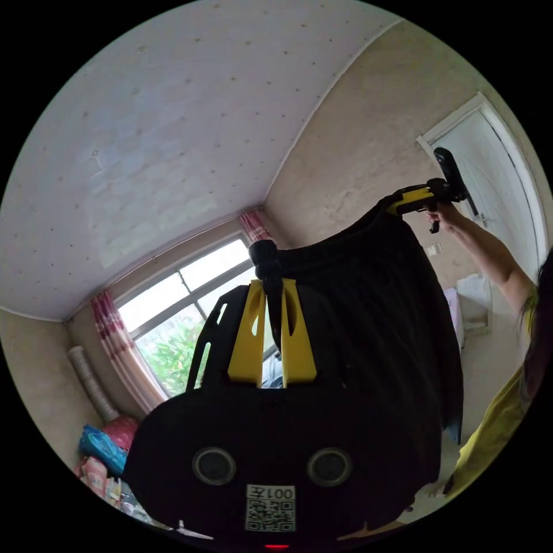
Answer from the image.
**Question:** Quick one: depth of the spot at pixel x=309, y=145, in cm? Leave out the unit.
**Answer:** 114.9

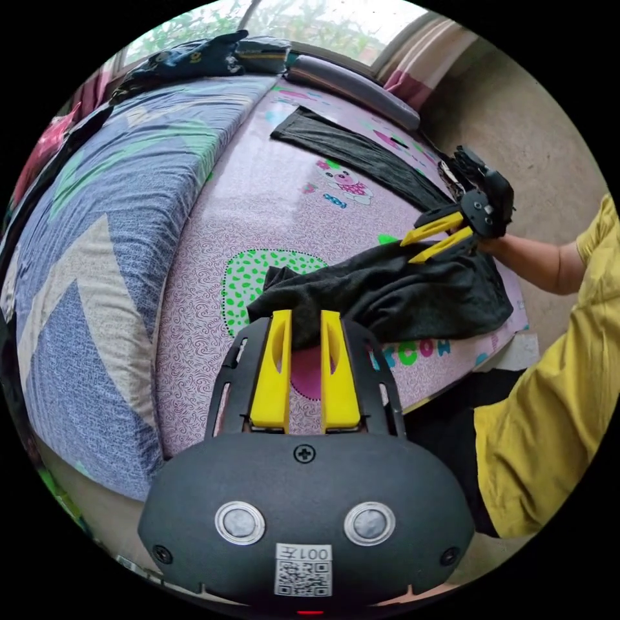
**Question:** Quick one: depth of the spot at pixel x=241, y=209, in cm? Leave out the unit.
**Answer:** 19.5

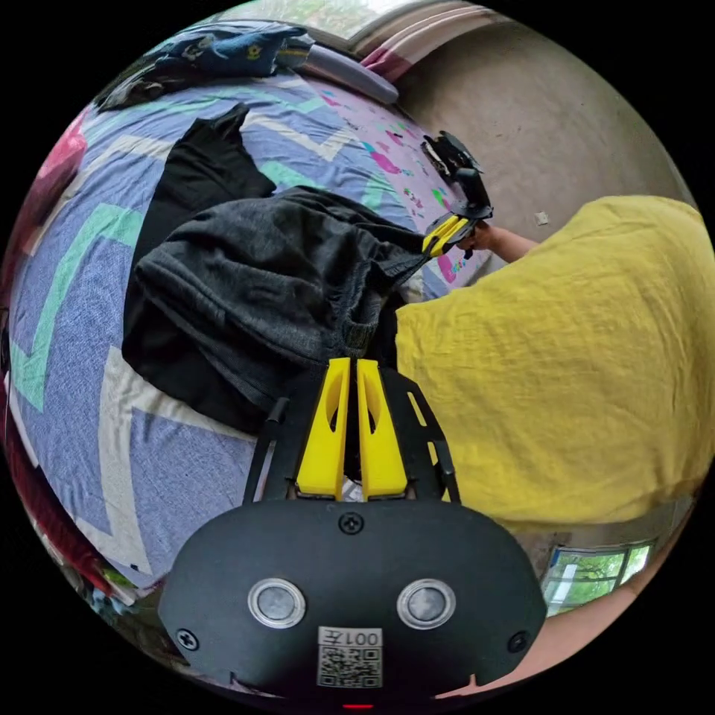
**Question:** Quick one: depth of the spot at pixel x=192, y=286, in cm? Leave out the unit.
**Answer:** 13.1

